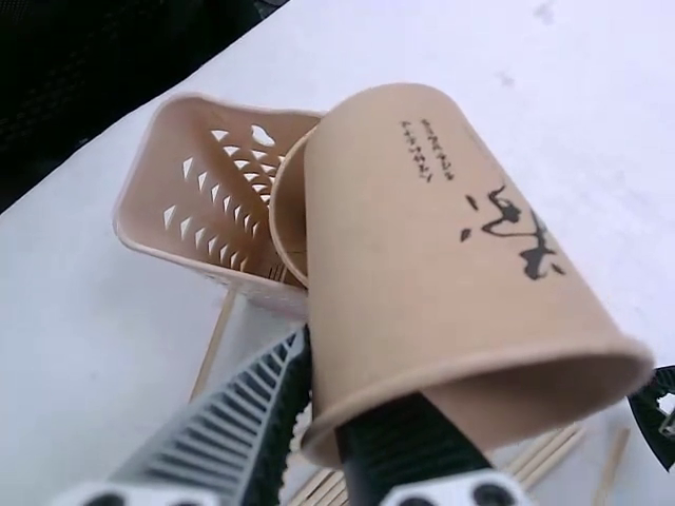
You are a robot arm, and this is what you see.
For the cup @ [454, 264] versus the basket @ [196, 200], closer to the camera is the cup.
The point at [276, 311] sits thirty-four centimetres from the camera.
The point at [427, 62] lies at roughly thirty-eight centimetres from the camera.
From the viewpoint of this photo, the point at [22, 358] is thirty-six centimetres away.
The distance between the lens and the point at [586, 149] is thirty-four centimetres.
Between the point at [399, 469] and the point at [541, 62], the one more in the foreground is the point at [399, 469].
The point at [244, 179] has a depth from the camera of twenty-nine centimetres.
